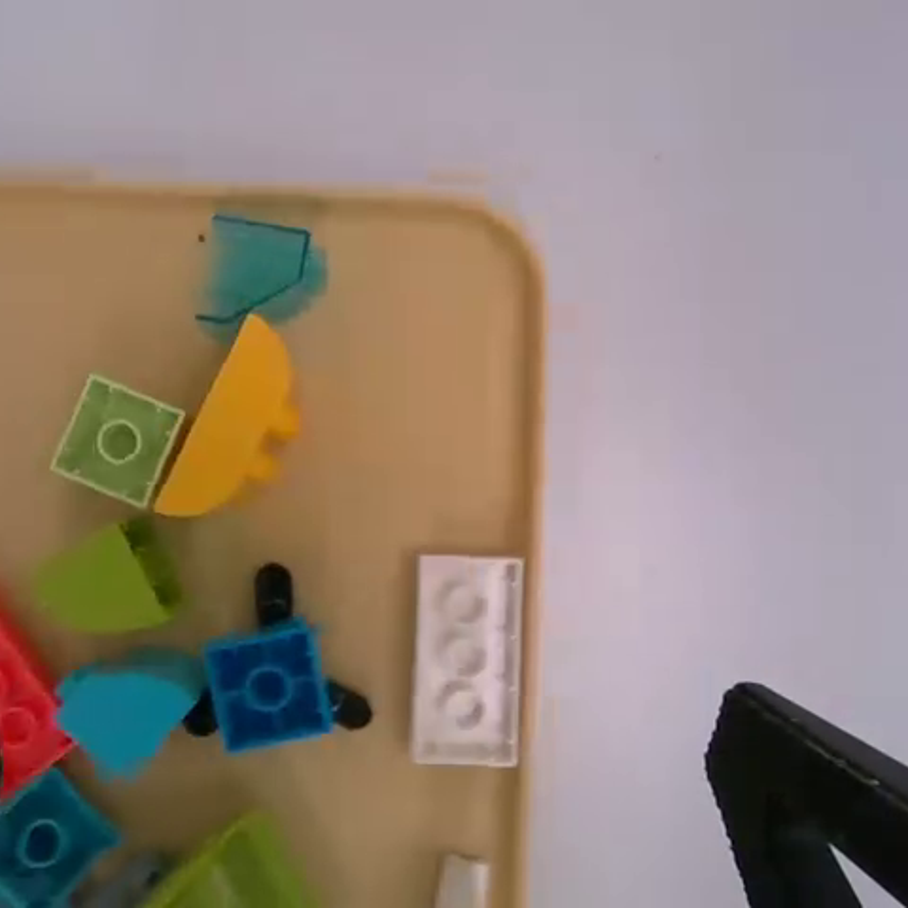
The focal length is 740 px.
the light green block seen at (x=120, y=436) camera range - 22.7 centimeters
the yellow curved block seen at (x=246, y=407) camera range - 21.7 centimeters
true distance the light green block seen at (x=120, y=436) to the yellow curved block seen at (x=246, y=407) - 4.2 centimeters
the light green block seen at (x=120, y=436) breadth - 3.2 centimeters
